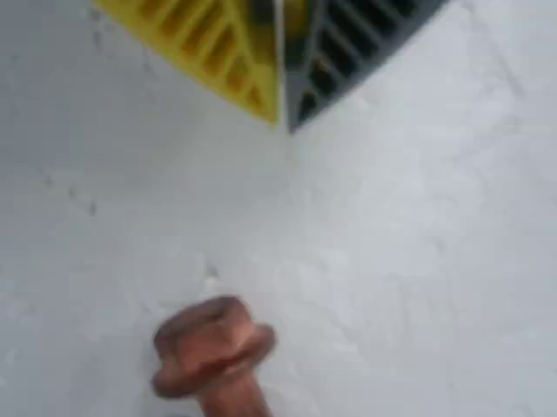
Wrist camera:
Operator: Give me the depth of the spot at pixel <112, 184>. (Unit: cm) Just the number.
Robot: 15.5
Operator: How far apart, point to point, are the spot at pixel <68, 190> and the spot at pixel <76, 209>? (Unit: cm) Just the number.
Robot: 0.8
Operator: What's the distance from my viewpoint to the spot at pixel <177, 304>? (Unit: cm) Just the number.
Robot: 14.9
Operator: depth of the spot at pixel <55, 228>
(Unit: cm) Just the number.
Robot: 15.5
Operator: Work out how far the spot at pixel <112, 184> is from the spot at pixel <177, 304>. (Unit: cm) Just the number.
Robot: 5.3
Operator: Estimate how far from the lens the spot at pixel <68, 190> is. (Unit: cm) Just the number.
Robot: 15.6
Operator: distance from the spot at pixel <117, 347> to the spot at pixel <55, 228>? (Unit: cm) Just the number.
Robot: 5.2
Operator: depth from camera for the spot at pixel <110, 334>
(Unit: cm) Just the number.
Robot: 14.9
